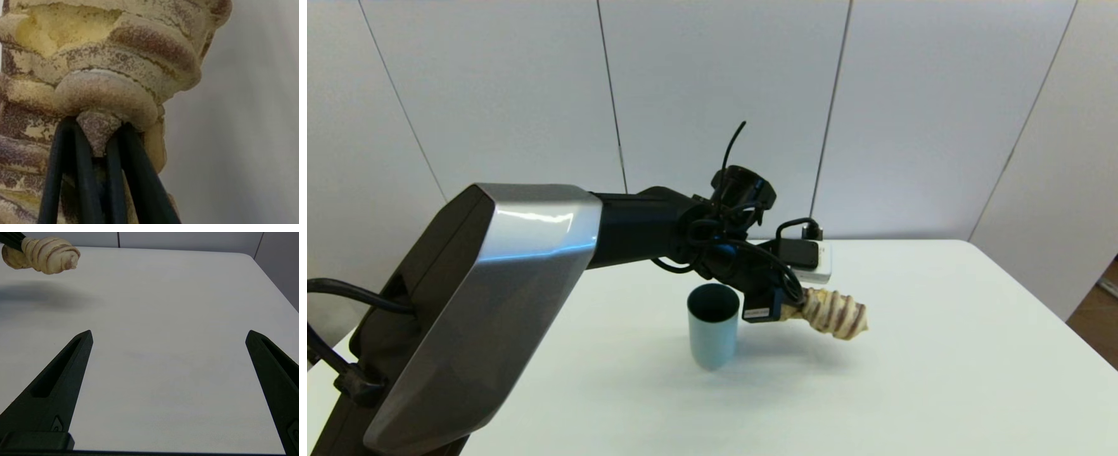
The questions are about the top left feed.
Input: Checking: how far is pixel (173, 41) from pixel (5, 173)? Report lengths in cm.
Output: roughly 5.6 cm
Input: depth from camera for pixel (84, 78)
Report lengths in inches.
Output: roughly 4.1 in
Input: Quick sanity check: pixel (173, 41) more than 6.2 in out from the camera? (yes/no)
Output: no
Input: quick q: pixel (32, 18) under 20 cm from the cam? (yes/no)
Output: yes
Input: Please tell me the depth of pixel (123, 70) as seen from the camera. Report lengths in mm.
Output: roughly 109 mm
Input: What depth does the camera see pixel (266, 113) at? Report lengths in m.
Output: roughly 0.194 m
